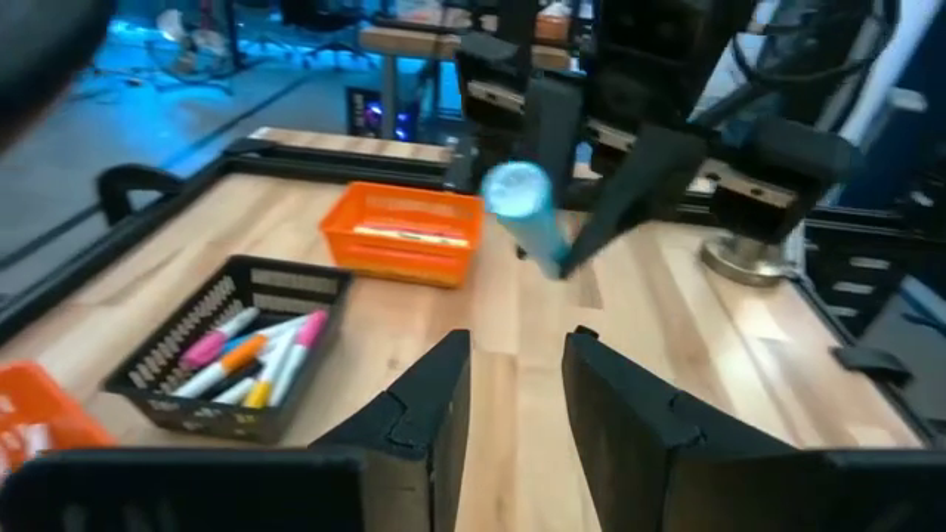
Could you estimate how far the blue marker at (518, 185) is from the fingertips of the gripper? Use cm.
6.5 cm away.
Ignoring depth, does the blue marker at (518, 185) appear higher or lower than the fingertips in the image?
In the image, the blue marker at (518, 185) appears higher than the fingertips.
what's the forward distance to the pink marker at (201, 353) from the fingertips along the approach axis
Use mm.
About 208 mm, forward only.
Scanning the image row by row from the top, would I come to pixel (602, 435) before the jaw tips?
No.
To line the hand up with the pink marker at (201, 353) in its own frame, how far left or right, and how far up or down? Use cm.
Shift 21.1 cm left and 12.0 cm down.
